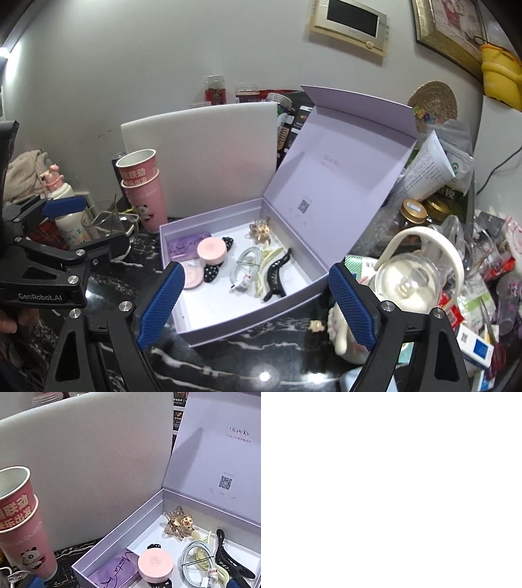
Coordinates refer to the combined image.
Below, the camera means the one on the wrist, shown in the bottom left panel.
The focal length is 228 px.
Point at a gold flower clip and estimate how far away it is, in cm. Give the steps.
Pixel: (179, 522)
Opposite edges: (178, 539), (180, 507)
Apparent span = sqrt((180 - 178)^2 + (539 - 507)^2) = 32 px
True span: about 5.7 cm
Depth = focal length * true span / apparent span = 228 * 5.7 / 32 = 40.6 cm
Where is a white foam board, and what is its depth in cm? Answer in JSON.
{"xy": [67, 453], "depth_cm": 30.7}
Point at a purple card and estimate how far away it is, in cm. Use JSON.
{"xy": [116, 572], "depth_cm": 32.8}
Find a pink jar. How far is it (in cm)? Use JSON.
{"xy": [155, 566], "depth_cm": 30.4}
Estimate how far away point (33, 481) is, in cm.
31.0
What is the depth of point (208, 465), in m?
0.362
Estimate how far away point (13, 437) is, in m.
0.265
